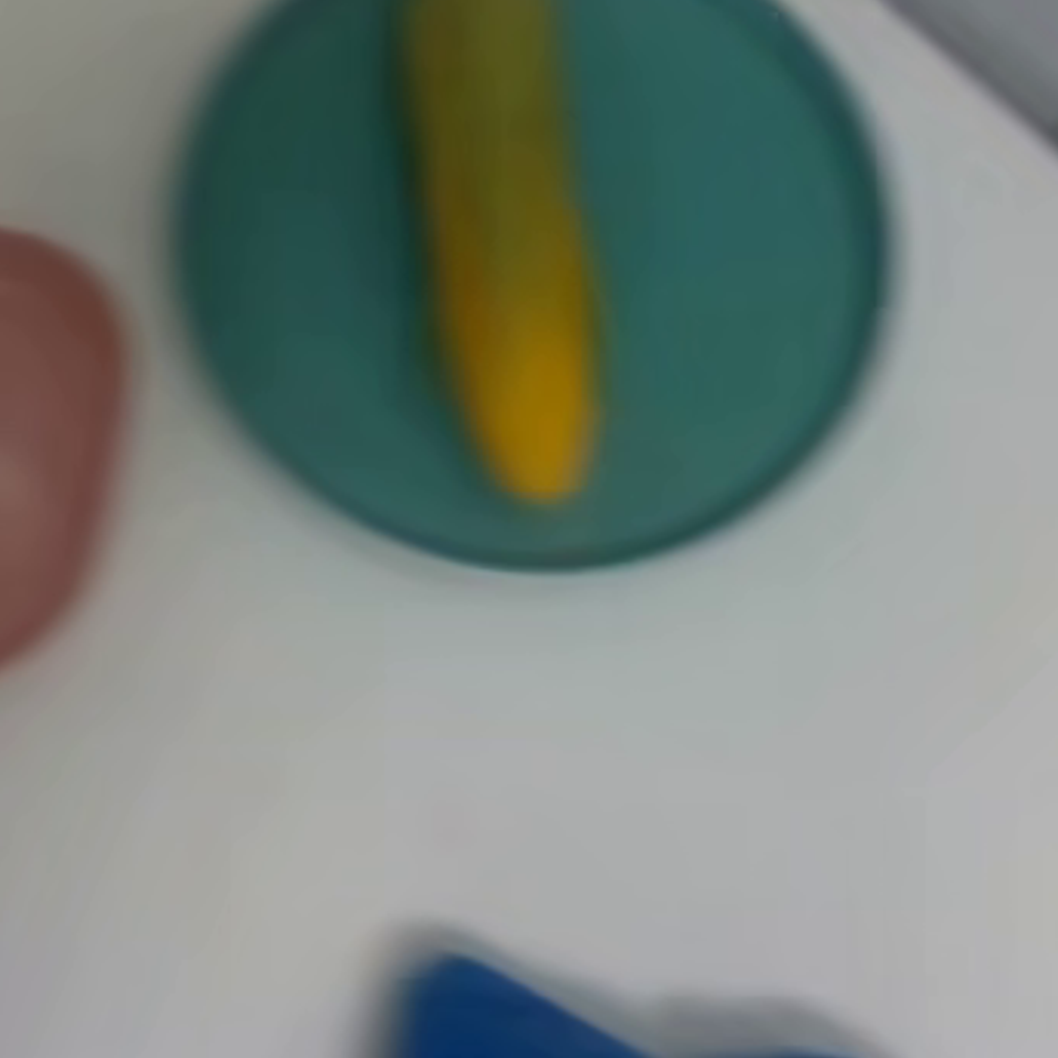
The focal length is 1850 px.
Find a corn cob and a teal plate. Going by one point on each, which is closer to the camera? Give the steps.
Corn cob: at (496, 235), depth ≈ 54.6 cm
Teal plate: at (770, 170), depth ≈ 60.6 cm
Comparison: 54.6 < 60.6
Closer: corn cob
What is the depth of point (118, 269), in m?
0.57
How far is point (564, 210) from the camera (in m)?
0.56
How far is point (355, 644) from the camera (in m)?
0.54
